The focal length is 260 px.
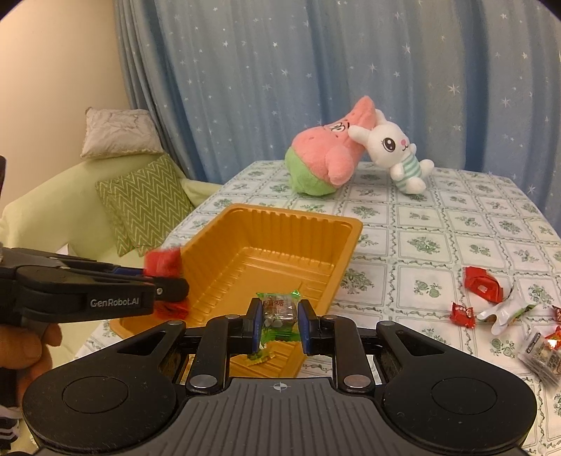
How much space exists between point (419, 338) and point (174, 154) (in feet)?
4.861

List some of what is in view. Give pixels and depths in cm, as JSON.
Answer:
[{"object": "green-wrapped candy", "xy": [279, 312], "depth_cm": 13.4}]

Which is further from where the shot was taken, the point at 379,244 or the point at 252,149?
the point at 252,149

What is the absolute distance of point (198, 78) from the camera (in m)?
1.004

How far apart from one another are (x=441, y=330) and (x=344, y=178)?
28.9 cm

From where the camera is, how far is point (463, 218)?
15.61 inches

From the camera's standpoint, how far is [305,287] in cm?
33.8

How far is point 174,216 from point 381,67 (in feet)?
3.402

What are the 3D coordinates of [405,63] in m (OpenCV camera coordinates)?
(0.362, -0.517, 0.560)

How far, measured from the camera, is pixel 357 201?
496mm

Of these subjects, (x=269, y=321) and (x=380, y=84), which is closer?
(x=269, y=321)

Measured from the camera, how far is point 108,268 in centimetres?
19.3

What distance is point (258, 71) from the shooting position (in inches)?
31.32

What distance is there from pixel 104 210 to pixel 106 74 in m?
0.866

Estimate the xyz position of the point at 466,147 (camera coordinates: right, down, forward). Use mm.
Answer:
(537, -275, 575)

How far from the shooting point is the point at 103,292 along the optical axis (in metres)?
0.109

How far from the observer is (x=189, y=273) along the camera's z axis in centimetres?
33.4

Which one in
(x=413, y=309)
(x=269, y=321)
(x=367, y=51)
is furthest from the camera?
(x=367, y=51)
